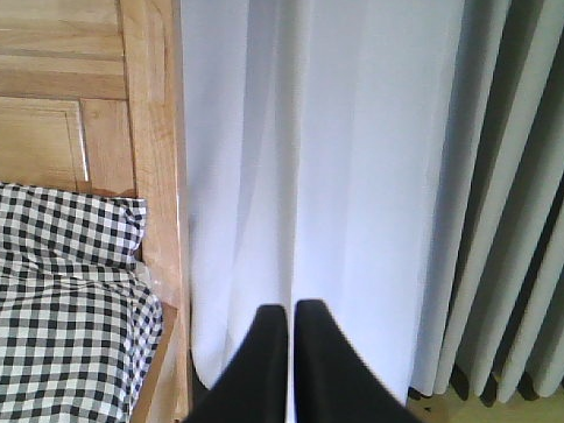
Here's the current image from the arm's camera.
What is the distance between the camera and the surface at (x=543, y=84)?
[a] 9.1 cm
[b] 94.4 cm
[c] 19.8 cm
[d] 43.3 cm
b

So how far is the surface at (x=239, y=57) from the surface at (x=6, y=53)?
[a] 48.9 cm
[b] 31.7 cm
[c] 116.6 cm
[d] 75.6 cm
b

Give me the direct distance from the surface at (x=99, y=256) to the surface at (x=452, y=326).
[a] 73.6 cm
[b] 19.4 cm
[c] 143.3 cm
[d] 37.8 cm
a

Which of the surface at (x=99, y=256) and the surface at (x=452, y=326) is at the front, depth-wise?
[a] the surface at (x=452, y=326)
[b] the surface at (x=99, y=256)
b

Could you check if the surface at (x=209, y=249) is closer to the camera than 50 cm?
[a] Yes
[b] No
b

Which of the surface at (x=6, y=53) and the surface at (x=239, y=57) is at the front, depth-wise?
[a] the surface at (x=239, y=57)
[b] the surface at (x=6, y=53)
b

Length of the straight line joining the surface at (x=209, y=249) and the surface at (x=32, y=192)?
[a] 19.5 cm
[b] 29.0 cm
[c] 43.2 cm
b

Camera distance of the surface at (x=32, y=192)?
[a] 81.6 cm
[b] 38.2 cm
a

